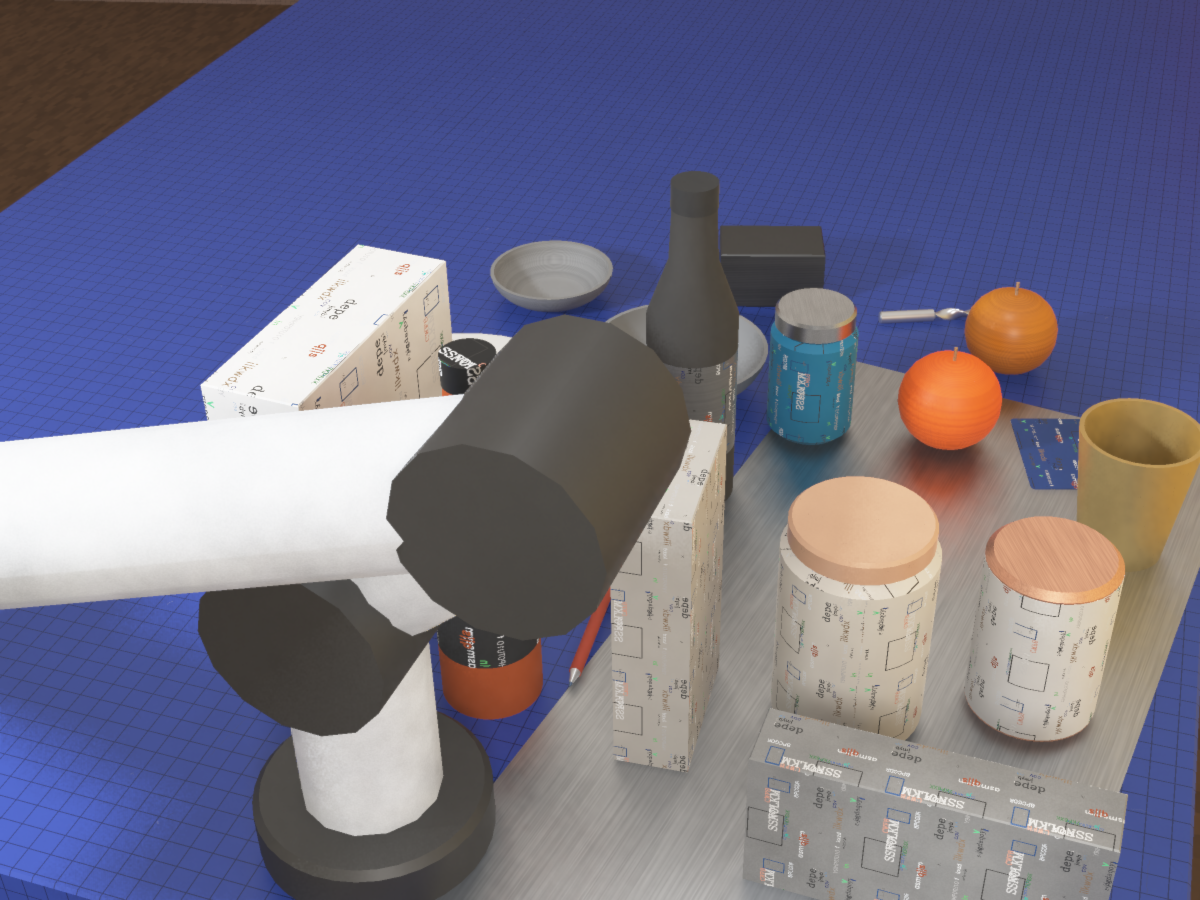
Straight-line distance, the box seen at (671, 613) to the cup seen at (1131, 488), in centimeters? A rough figure will do. Digits only.
33
The block seen at (771, 261) farther than the cup seen at (1131, 488) by, in centimeters? A rough figure will do. Digits only.
31
Depth estimate for the spot at (884, 810), please. I need it in centimeters. A rough figure will do. Digits only.
76
What's the camera's distance to the box seen at (671, 613), in centimeters? A rough figure will do. Digits only.
82
Can you tell how far the spot at (173, 599) is from the camera, in centimeters? A rough figure will do. Digits only.
102
Work out which of the spot at (846, 500) and the spot at (749, 253) is closer to the camera.
spot at (846, 500)
What's the distance between the spot at (173, 599) and the spot at (749, 253), in centimeters? A rough figure will do. Digits only.
54
Say which is nearer to the lens: the spot at (329, 750) or the spot at (193, 558).
spot at (193, 558)
